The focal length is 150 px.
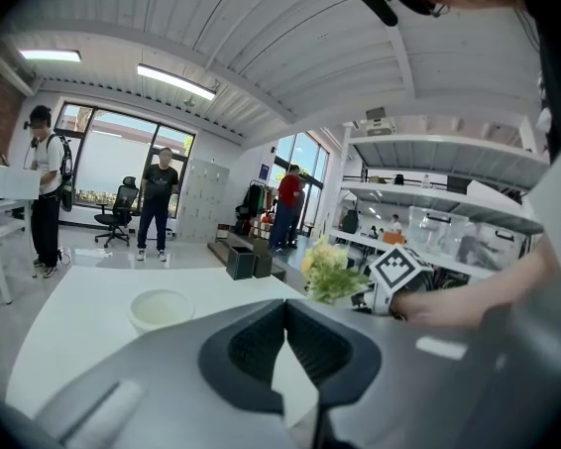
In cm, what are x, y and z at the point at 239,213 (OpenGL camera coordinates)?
(-109.4, 29.1, -389.4)

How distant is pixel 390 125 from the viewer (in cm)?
111.1

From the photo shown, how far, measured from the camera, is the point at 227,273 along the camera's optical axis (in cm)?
60.9

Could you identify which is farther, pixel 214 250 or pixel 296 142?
pixel 296 142

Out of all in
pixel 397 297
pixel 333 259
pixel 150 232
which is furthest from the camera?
pixel 150 232

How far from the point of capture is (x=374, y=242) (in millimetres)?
959

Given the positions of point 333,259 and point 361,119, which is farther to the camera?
point 361,119

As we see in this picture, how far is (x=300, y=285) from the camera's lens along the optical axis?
6.793ft

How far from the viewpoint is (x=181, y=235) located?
2.901 m

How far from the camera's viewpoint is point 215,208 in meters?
3.291

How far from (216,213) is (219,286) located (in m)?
3.144

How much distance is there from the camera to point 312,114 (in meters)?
2.118

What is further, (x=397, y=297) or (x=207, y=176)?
(x=207, y=176)

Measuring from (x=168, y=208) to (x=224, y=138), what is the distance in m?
2.582

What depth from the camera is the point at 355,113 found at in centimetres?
166.9

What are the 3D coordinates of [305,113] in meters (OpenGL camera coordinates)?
(0.448, 1.993, -2.303)

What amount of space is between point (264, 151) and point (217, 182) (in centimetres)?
199.1

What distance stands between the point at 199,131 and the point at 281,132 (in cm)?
208.6

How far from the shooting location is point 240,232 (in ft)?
12.552

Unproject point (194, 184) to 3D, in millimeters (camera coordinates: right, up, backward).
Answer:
(-1818, 844, -2874)

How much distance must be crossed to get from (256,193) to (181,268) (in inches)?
105.88

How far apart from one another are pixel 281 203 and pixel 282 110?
168.5 centimetres

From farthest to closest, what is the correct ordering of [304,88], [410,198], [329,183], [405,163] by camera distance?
1. [329,183]
2. [304,88]
3. [405,163]
4. [410,198]
